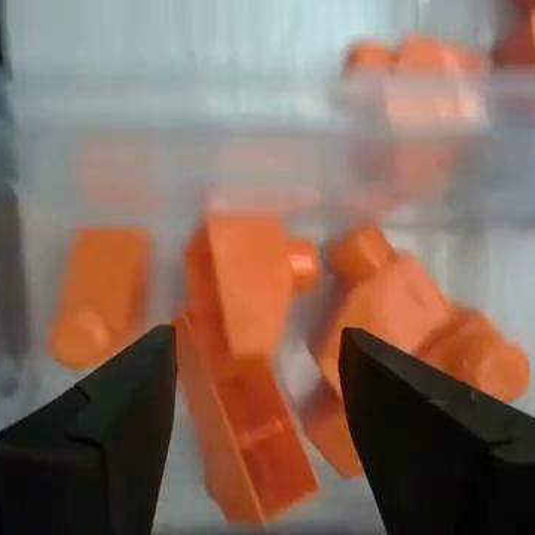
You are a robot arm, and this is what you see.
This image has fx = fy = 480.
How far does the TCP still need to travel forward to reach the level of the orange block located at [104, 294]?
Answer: The orange block located at [104, 294] is 9.5 centimeters ahead.
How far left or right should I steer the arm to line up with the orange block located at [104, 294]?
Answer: It comes to 5.9 centimeters left.
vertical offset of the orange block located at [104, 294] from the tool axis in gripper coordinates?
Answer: The gripper's vertical error to the orange block located at [104, 294], expressed in its own frame, is 3.0 centimeters down.
